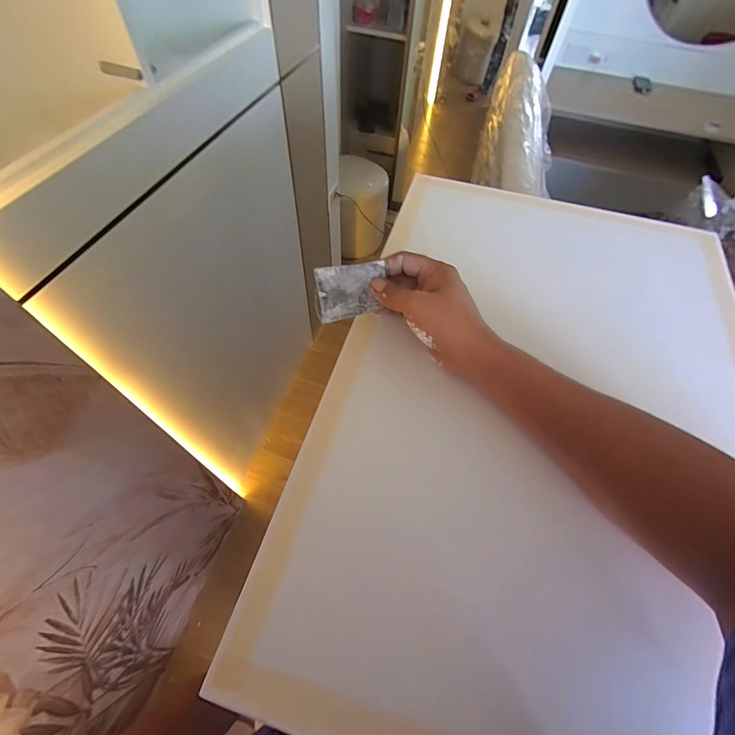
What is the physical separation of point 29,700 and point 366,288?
1.031 meters

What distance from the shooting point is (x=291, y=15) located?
91.1cm

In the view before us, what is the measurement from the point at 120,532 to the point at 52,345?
19.88 inches

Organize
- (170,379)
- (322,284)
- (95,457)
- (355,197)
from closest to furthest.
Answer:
(322,284) < (95,457) < (170,379) < (355,197)

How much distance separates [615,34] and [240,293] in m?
2.417

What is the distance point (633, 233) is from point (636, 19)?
2.321 metres

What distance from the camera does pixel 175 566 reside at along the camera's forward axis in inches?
43.96

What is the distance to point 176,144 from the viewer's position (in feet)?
2.279

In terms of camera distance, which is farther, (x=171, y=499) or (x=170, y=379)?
(x=170, y=379)

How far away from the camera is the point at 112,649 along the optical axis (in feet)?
2.962

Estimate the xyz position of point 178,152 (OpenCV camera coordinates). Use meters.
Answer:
(-0.378, -0.431, 0.708)

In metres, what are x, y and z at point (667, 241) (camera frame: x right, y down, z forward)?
(0.408, -0.171, 0.480)

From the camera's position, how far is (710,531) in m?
0.224

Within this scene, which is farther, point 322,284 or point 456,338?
point 322,284

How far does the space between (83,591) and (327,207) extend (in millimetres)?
1518

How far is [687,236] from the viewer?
1.541 ft

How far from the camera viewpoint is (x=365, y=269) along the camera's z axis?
0.348 metres

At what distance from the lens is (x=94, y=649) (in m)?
0.838

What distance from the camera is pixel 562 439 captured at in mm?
291

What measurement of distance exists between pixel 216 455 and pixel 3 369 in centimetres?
100.1

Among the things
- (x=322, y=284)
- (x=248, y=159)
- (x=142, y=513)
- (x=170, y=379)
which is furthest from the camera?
(x=170, y=379)

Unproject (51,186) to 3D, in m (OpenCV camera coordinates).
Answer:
(-0.462, -0.265, 0.516)

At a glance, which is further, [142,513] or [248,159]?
[248,159]
